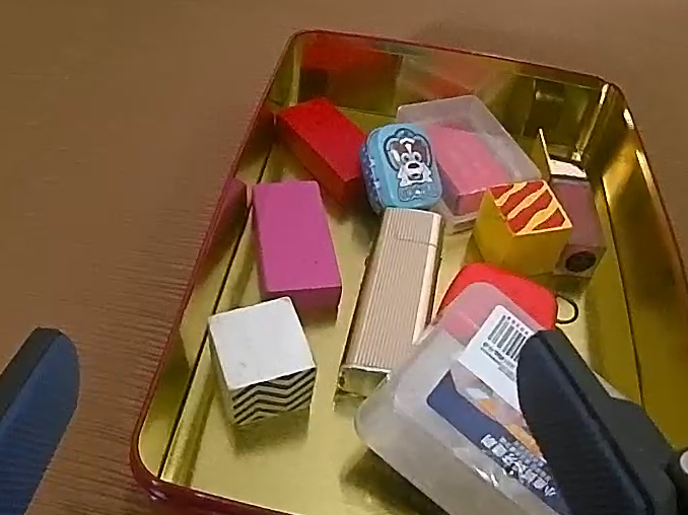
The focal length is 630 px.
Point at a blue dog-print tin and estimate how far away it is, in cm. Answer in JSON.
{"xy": [403, 168], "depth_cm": 26.6}
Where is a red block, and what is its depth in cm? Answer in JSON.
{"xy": [322, 137], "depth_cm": 29.7}
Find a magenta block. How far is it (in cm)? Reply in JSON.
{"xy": [292, 239], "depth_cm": 24.8}
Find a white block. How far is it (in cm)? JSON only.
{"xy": [257, 371], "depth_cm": 18.4}
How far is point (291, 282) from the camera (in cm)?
23.3
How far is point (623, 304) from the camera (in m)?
0.242
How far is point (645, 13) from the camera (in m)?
0.469
